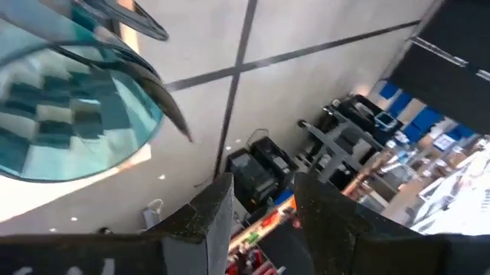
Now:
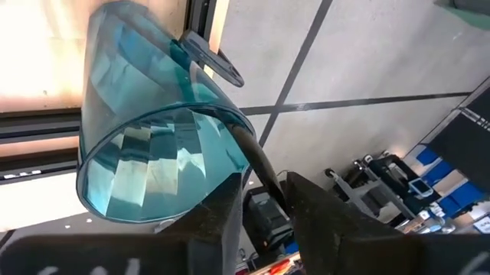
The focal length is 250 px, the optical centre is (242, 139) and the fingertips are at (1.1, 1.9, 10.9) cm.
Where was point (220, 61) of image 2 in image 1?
[135, 16]
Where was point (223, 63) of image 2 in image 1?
[141, 18]
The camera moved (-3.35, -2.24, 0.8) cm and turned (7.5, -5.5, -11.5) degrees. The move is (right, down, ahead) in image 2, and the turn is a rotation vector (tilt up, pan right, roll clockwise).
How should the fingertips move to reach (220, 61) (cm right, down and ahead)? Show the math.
Match in image 1: (135, 16)
Lens distortion: small
Without the rotation = (135, 16) rotated by (-7.5, 5.5, 11.5) degrees = (188, 43)
Disparity in x = 188 − 220 = -32 px
Pixels from centre = 188 − 242 = -54 px
Depth = (focal length × move right − pixels from centre × move ahead) / disparity = (250 × (-3.35) − (-54) × 0.8) / (-32) = (-837.5 − (-43.2)) / (-32) = -794.3 / (-32) = 24.8 cm
Right of the camera = (x − centre x) × depth / focal length = (220 − 242) × 24.8 / 250 = -2.2 cm
Down from the camera = (y − centre y) × depth / focal length = (61 − 139) × 24.8 / 250 = -7.7 cm
From the fingertips = (right, down, depth) − fingertips = (-2.2, -7.7, 24.8) − (1.1, 1.9, 10.9) = (-3.3, -9.6, 13.9) cm
If I closed now, would that point be between the fingertips? no
